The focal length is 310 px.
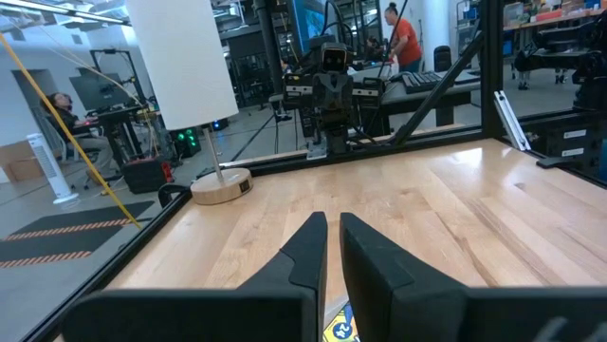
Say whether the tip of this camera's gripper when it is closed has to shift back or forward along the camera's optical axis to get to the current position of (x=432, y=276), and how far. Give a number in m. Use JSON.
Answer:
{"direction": "back", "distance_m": 0.047}

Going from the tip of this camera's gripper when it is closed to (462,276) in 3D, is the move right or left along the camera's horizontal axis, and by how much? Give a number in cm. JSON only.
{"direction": "right", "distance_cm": 15.7}

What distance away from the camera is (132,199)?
141.78 inches

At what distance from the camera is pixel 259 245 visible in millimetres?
468

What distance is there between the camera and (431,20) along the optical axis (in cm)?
441.2

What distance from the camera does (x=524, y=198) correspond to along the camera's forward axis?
44.5 cm

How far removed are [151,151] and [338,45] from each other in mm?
4005

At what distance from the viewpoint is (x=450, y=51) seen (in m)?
2.461

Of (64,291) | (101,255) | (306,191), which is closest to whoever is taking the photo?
(306,191)

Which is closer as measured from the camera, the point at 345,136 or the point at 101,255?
the point at 345,136

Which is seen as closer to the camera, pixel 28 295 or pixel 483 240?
pixel 483 240

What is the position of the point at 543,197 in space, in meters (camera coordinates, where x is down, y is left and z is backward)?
(0.033, -0.343, -0.437)

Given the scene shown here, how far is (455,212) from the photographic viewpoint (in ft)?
1.469

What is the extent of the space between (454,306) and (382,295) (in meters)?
0.027

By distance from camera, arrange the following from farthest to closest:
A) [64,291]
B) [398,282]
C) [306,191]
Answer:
1. [64,291]
2. [306,191]
3. [398,282]

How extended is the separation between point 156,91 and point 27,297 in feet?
7.772

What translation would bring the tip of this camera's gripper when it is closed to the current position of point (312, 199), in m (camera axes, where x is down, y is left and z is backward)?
(0.029, -0.003, -0.481)

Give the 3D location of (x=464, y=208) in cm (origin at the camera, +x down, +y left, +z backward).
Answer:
(5.1, -23.4, -45.2)

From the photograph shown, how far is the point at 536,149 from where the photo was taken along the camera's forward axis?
716 millimetres

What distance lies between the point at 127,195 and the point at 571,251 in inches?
167.72

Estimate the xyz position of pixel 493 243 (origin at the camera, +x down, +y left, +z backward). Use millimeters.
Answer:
(84, -225, -365)

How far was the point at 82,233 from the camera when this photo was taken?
9.599ft

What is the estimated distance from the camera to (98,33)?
4.825 m

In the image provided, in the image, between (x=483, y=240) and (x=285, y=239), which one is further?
(x=285, y=239)

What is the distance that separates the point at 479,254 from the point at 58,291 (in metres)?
2.635

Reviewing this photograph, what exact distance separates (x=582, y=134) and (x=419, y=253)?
615 millimetres

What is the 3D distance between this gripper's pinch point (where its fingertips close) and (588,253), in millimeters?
363
